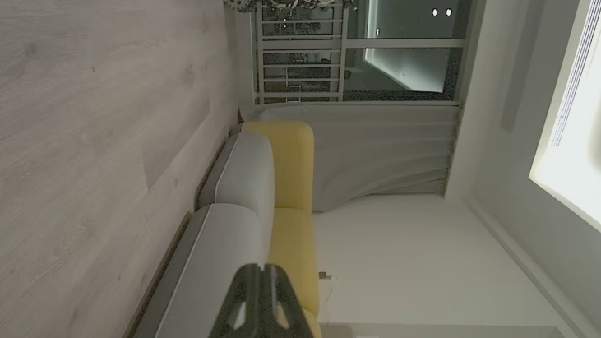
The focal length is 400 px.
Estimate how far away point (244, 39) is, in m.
3.44
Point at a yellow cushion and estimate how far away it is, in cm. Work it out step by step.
Pixel: (290, 134)
Opposite edges: (278, 122), (278, 206)
Span in pixels = 206 − 122 = 84 px
Real span ≈ 64.3 cm
Depth = focal length × real span ÷ span in pixels = 400 × 64.3 ÷ 84 = 306.2 cm
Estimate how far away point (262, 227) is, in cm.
204.5
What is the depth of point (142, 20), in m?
1.31
